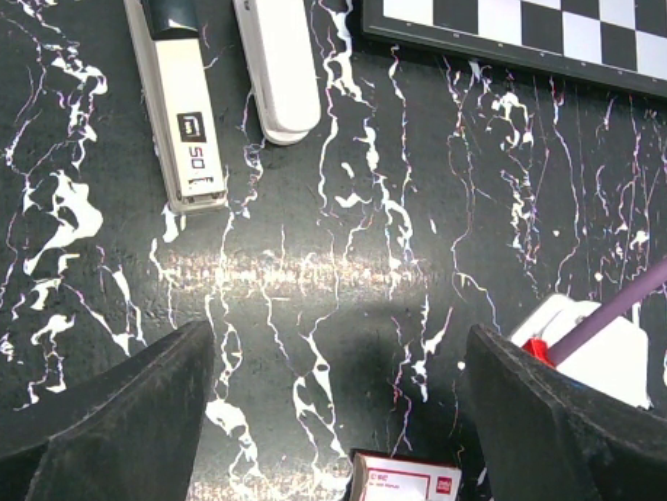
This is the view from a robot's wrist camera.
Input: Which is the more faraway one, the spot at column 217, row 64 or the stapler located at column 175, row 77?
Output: I'd go with the spot at column 217, row 64.
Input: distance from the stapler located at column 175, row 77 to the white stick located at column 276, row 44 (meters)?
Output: Roughly 0.06 m.
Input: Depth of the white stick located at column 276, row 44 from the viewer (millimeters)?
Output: It's roughly 325 mm from the lens.
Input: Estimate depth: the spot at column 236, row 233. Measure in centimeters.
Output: The spot at column 236, row 233 sits about 34 cm away.
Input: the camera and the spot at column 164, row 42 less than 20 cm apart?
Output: no
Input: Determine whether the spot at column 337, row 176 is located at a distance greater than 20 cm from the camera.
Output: yes
